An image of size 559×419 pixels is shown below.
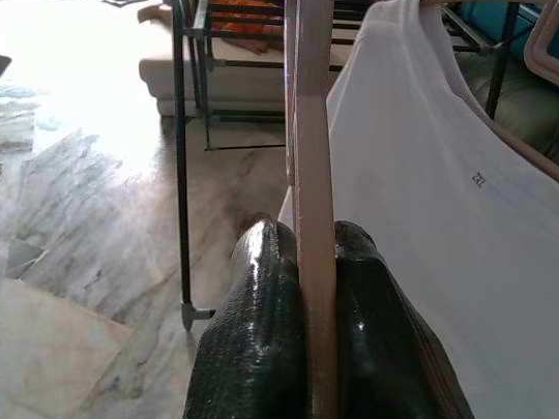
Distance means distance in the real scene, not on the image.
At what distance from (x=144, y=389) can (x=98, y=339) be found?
0.478 ft

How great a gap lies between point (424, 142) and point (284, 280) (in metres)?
0.205

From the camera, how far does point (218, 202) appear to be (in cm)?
114.1

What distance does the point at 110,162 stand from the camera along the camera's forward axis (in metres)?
1.231

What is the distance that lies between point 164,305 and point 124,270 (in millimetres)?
138

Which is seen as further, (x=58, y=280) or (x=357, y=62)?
(x=58, y=280)

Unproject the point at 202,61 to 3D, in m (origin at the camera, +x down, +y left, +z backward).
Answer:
(-0.407, 0.213, -1.157)

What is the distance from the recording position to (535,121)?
31.67 inches

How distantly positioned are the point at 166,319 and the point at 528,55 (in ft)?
2.640

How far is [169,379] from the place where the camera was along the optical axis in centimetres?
78.4

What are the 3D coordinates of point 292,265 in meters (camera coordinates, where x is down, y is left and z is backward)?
(0.009, -0.002, -0.071)

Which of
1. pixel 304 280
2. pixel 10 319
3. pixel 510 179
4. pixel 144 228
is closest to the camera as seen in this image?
pixel 304 280

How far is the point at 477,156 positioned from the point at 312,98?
0.175m

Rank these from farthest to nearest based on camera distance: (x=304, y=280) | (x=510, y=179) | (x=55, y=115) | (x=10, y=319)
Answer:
(x=55, y=115), (x=10, y=319), (x=510, y=179), (x=304, y=280)

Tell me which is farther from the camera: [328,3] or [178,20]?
[178,20]

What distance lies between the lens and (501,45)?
773mm

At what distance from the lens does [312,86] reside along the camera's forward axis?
0.291 feet

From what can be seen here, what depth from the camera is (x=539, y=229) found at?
8.84 inches

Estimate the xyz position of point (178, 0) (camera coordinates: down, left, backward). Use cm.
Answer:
(-32.2, 15.6, -64.6)

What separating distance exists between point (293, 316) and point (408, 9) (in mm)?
228

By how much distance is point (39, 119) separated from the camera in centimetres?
136.5

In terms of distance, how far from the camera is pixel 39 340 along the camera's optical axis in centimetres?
81.7

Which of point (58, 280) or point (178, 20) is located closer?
point (178, 20)
